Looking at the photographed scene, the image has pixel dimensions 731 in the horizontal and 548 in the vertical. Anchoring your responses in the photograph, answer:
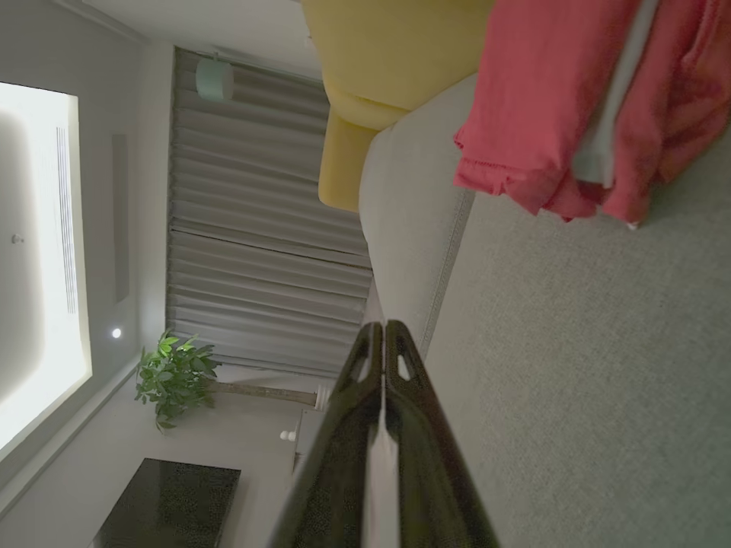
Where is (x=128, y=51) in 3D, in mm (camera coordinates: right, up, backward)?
(-1885, 1770, -3133)

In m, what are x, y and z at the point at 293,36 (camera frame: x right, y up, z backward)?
(-0.382, 1.269, -2.108)

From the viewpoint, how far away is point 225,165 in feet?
11.787

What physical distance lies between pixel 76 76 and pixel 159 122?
80.5cm

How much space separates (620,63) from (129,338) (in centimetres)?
454.6

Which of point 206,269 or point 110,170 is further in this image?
point 206,269

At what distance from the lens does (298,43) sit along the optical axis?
2254 mm

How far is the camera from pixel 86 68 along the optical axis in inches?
106.69

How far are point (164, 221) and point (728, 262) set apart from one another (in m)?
4.093

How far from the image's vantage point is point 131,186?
3.518 meters

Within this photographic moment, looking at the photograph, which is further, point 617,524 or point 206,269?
point 206,269

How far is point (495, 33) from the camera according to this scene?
0.214 metres

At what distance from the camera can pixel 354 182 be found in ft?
9.282

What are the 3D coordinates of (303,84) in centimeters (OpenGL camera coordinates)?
(-54.0, 165.9, -344.1)

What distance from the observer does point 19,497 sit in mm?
2310

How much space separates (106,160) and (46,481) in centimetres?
241.1

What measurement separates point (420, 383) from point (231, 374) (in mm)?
4322

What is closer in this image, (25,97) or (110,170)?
(25,97)

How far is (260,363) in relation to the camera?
416.7 centimetres

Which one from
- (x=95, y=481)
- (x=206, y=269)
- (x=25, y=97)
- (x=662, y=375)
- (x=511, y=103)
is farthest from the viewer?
(x=206, y=269)

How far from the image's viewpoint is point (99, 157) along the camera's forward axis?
9.896 ft

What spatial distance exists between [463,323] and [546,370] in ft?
0.430

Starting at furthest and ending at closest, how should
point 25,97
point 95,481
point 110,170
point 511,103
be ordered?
point 110,170, point 95,481, point 25,97, point 511,103
